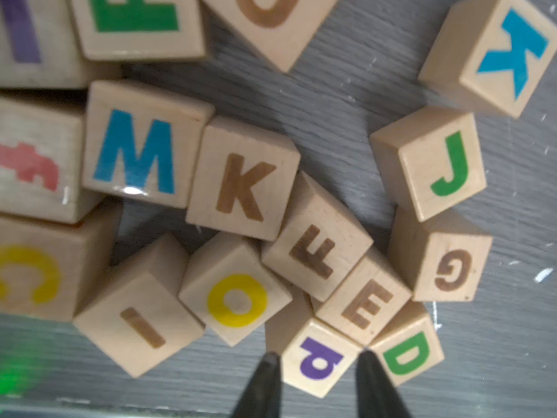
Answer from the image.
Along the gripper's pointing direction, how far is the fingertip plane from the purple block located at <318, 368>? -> 19mm.
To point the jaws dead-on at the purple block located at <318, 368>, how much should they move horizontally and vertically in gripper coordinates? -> Right by 3mm / down by 24mm.
